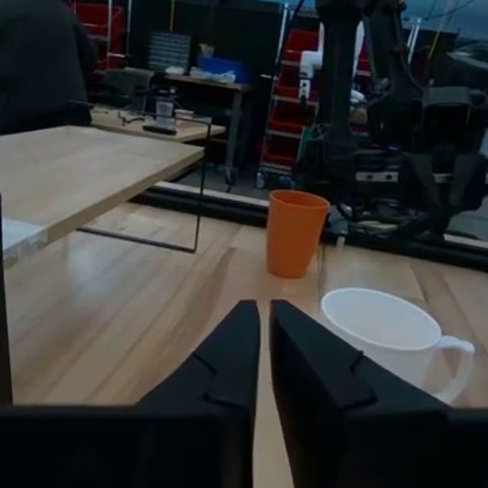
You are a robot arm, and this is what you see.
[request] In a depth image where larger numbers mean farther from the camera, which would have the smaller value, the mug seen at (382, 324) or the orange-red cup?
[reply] the mug
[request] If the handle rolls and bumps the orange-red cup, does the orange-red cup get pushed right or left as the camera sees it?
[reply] left
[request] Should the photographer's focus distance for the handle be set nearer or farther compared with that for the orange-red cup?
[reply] nearer
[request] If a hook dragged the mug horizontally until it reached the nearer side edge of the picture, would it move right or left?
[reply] right
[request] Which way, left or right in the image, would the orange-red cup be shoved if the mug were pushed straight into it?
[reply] left
